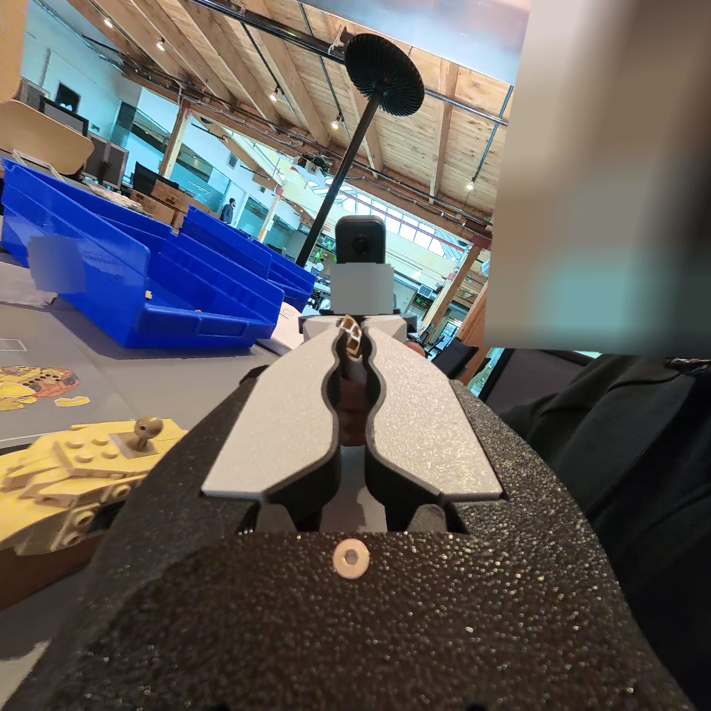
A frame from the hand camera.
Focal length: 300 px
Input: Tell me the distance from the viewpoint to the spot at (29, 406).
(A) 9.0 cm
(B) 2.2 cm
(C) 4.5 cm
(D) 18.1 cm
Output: (D) 18.1 cm
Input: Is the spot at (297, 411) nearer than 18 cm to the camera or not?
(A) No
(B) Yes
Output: (B) Yes
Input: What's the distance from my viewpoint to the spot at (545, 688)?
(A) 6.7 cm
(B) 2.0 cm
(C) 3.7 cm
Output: (C) 3.7 cm
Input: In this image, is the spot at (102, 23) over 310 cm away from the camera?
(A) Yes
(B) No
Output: (A) Yes
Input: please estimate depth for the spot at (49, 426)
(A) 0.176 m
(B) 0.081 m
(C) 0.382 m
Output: (A) 0.176 m
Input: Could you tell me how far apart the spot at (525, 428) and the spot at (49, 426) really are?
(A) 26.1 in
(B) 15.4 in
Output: (B) 15.4 in
